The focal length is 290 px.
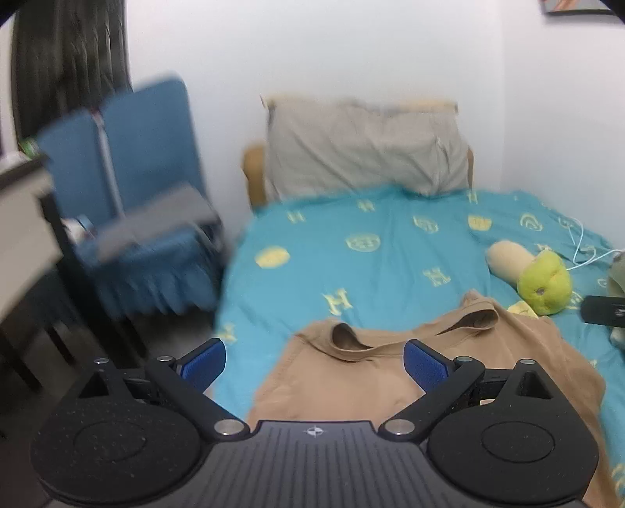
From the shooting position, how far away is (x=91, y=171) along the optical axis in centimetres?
82.6

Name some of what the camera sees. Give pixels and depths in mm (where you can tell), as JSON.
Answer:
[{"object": "grey pillow", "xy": [367, 152], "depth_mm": 749}, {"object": "desk", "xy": [24, 219]}, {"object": "tan garment", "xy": [352, 387], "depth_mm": 235}, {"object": "teal bed sheet", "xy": [375, 270], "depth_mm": 431}, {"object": "blue chair", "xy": [137, 203]}]

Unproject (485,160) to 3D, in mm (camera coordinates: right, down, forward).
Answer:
(724, -475, 1024)

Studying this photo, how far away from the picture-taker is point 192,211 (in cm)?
72.2

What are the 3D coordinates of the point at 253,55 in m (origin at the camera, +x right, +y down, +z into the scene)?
(-0.208, -0.729, 0.765)

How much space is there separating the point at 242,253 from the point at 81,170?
89.1 centimetres

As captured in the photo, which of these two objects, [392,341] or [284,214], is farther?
[284,214]

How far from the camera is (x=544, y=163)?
805 millimetres

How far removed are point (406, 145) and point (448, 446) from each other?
833mm

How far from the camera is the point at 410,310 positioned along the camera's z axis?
13.98 inches

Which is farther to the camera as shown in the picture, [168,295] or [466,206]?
[168,295]

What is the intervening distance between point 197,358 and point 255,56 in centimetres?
101.9

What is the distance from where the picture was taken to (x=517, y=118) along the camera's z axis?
34.22 inches

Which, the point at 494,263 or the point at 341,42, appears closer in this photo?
the point at 494,263

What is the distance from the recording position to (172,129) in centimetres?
85.2

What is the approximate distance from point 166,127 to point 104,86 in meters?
0.339

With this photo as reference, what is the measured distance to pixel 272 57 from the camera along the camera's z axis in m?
0.775

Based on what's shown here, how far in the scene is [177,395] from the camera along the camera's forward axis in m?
0.071
